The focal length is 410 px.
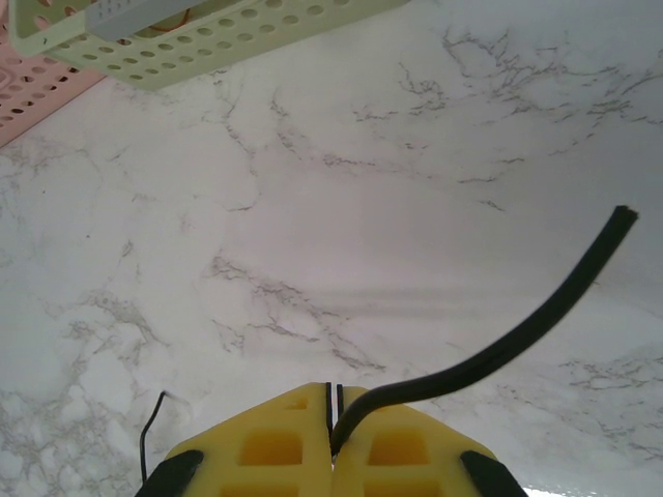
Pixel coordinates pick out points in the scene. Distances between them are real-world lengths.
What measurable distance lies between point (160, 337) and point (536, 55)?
0.883 ft

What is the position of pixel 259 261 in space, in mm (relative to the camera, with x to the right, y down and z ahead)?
(-42, 6, 241)

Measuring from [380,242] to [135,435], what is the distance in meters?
0.22

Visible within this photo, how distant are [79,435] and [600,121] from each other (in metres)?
0.39

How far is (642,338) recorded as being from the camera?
6.23 inches

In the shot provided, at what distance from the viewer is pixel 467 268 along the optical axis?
0.19 meters

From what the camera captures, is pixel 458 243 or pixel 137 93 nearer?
pixel 458 243

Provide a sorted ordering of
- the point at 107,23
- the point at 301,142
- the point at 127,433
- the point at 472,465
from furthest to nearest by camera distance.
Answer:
the point at 127,433
the point at 301,142
the point at 107,23
the point at 472,465

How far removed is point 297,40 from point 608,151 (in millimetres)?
170

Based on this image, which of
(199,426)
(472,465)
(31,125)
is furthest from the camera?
(31,125)

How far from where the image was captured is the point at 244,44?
0.23 metres

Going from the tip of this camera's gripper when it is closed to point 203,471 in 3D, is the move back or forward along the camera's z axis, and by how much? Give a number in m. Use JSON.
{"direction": "back", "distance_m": 0.034}

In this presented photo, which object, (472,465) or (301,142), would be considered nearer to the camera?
(472,465)

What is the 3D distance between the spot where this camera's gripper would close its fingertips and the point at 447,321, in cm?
11.2

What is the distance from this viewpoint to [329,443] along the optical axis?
6.7 centimetres

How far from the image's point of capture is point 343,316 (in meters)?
0.21

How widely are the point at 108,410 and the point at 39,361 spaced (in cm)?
9.2

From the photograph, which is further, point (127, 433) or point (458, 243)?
point (127, 433)

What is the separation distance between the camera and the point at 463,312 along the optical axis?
189mm

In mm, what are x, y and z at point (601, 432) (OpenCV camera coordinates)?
(108, 73, 163)

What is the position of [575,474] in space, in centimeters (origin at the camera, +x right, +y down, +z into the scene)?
(10.0, 9.1, 16.6)

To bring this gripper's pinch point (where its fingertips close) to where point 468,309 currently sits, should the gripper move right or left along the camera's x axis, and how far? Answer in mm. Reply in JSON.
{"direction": "right", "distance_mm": 63}

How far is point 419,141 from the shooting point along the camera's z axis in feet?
0.66

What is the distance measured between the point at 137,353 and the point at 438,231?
0.22 meters

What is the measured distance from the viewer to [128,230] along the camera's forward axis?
293 mm

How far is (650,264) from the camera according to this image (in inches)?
6.23

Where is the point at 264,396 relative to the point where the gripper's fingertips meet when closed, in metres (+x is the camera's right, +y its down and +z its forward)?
(-0.039, 0.048, 0.142)
